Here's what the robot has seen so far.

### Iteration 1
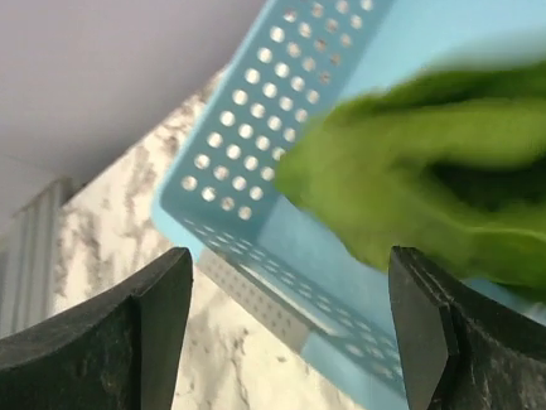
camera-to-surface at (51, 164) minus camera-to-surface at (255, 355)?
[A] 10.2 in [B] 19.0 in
A
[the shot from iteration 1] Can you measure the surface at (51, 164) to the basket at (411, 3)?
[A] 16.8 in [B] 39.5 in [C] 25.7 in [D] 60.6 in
A

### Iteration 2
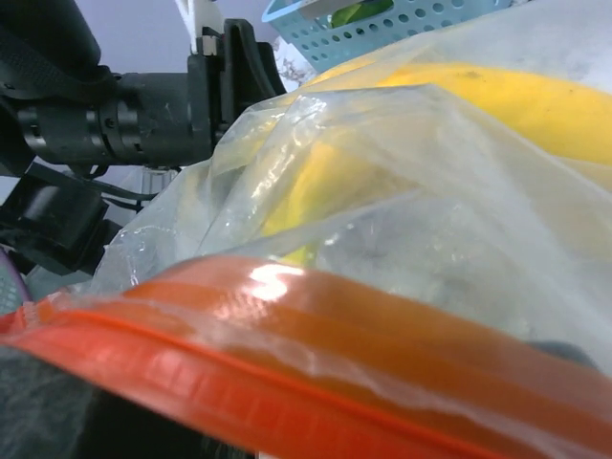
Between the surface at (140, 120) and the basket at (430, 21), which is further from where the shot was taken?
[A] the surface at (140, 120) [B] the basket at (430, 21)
B
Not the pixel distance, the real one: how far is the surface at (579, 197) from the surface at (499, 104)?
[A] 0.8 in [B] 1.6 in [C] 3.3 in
B
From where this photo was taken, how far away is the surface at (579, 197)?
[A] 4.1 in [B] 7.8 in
A
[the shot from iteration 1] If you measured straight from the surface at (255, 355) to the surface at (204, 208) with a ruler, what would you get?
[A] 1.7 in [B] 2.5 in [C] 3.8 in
C

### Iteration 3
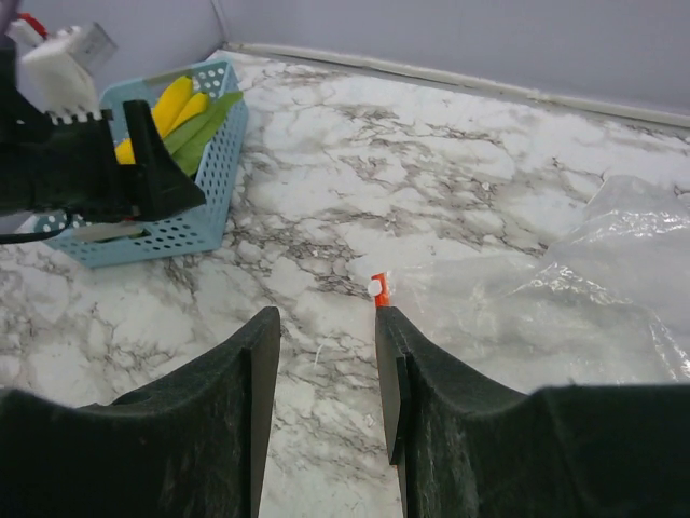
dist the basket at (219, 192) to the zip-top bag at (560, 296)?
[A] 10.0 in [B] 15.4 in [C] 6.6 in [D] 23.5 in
B

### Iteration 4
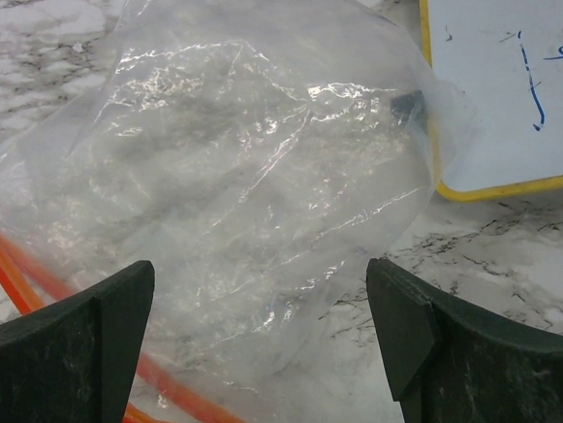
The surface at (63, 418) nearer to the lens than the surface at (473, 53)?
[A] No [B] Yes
B

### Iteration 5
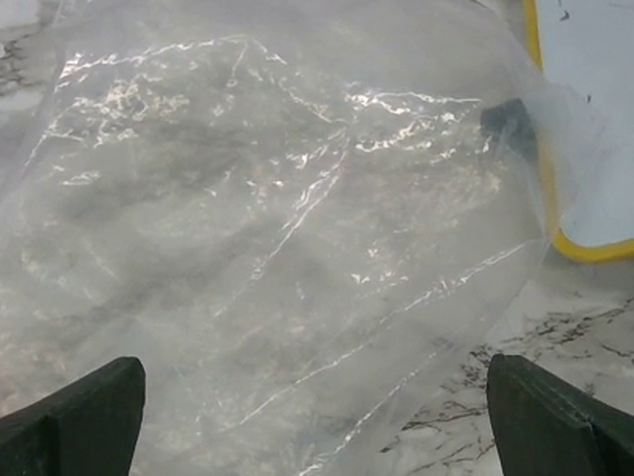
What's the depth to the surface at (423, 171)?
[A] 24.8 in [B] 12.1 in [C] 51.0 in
B
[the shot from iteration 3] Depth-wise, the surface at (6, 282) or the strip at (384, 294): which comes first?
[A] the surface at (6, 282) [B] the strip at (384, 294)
B
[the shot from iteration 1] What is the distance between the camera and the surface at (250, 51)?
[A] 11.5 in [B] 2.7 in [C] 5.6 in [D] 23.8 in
A
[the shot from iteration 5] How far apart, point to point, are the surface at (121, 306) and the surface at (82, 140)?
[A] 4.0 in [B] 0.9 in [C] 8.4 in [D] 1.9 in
A
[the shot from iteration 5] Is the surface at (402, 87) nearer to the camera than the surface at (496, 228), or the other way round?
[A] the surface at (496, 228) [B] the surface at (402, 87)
A
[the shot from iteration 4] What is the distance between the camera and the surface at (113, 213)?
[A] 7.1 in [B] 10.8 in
B
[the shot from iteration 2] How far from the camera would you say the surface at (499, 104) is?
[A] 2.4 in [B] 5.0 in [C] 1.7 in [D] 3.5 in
B
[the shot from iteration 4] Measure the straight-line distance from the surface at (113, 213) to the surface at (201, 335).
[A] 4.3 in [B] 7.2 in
A
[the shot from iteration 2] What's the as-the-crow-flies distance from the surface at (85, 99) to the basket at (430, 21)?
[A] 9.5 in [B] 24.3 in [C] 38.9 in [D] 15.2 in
A
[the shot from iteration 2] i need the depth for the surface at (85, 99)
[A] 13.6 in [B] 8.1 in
B
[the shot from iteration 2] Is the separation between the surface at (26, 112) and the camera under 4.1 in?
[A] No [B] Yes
A
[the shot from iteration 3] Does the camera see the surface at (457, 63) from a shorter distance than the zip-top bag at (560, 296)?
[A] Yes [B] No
B
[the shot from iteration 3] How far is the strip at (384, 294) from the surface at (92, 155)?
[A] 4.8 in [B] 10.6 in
B
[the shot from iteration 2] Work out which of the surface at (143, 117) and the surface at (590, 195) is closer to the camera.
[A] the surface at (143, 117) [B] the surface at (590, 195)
B
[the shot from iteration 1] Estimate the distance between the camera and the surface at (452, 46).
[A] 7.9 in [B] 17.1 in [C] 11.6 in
C
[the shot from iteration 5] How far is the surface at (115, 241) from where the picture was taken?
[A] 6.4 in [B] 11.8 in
B
